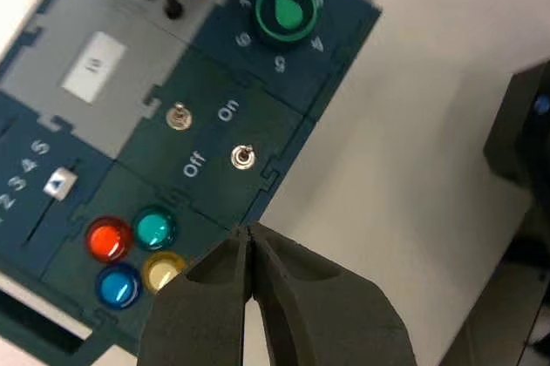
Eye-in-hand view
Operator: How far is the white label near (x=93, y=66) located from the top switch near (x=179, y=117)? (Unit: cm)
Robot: 7.2 centimetres
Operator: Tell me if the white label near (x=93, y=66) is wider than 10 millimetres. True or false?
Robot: true
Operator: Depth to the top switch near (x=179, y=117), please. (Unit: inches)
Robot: 10.7 inches
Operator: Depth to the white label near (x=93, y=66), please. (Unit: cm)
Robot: 27.3 centimetres
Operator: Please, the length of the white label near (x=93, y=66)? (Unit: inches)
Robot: 2.0 inches
